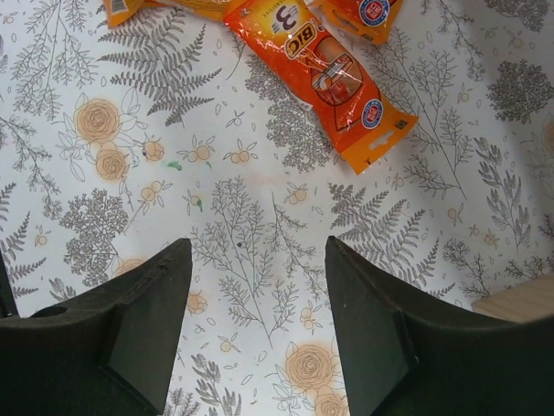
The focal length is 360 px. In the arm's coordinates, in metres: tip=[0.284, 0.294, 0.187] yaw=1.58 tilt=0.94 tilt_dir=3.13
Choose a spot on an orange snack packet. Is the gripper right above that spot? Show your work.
Orange snack packet: at (271, 16)
Spot straight below the gripper: (255, 234)
Error right in the image ≈ 0.012 m
Error up in the image ≈ 0.178 m
Image right, in the arm's axes = (cos(yaw), sin(yaw)) = (cos(1.58), sin(1.58)) = (-0.009, 1.000)
Image up, in the arm's axes = (-sin(yaw), cos(yaw)) = (-1.000, -0.009)
Move = error right × image right + error up × image up = 0.012 × (-0.009, 1.000) + 0.178 × (-1.000, -0.009) = (-0.178, 0.010) m
Goal = tip + move = (0.284, 0.294) + (-0.178, 0.010) = (0.106, 0.304) m
Distance to move = √((-0.178)² + 0.010²) = 0.178 m
Lined up (within 0.02 m)? 0.178 ≥ 0.02, so no
